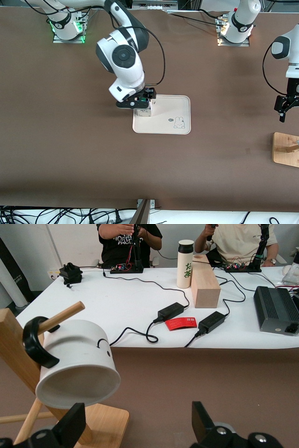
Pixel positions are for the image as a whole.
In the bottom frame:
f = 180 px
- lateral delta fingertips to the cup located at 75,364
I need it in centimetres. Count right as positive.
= -6.9
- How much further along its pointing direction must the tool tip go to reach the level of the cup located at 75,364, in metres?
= 0.027
